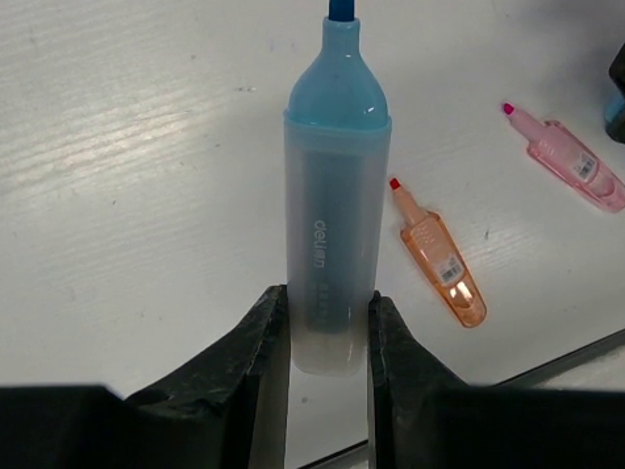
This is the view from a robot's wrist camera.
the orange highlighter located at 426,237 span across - 2.7 centimetres
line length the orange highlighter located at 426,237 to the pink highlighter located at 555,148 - 10.2 centimetres
